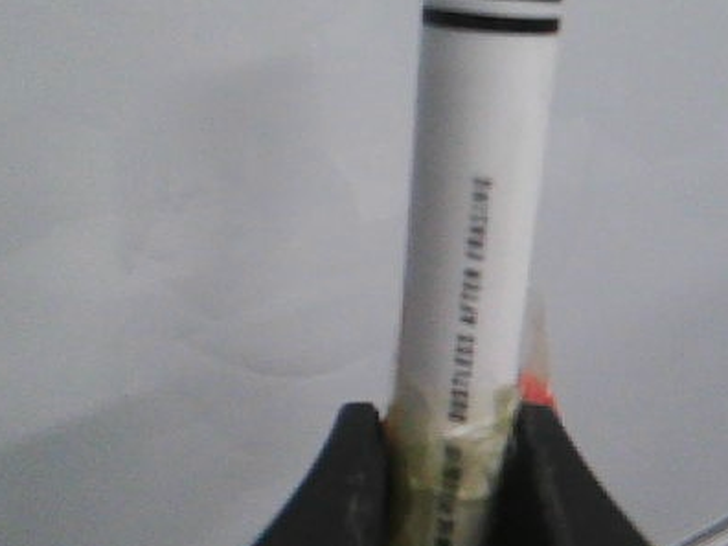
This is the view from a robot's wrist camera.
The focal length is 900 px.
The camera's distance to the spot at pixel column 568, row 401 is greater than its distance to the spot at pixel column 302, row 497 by 156 millimeters.
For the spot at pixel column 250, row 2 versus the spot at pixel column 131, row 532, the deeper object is the spot at pixel column 131, row 532.
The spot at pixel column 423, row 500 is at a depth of 103 millimeters.
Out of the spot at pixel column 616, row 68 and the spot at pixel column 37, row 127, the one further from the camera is the spot at pixel column 616, row 68.
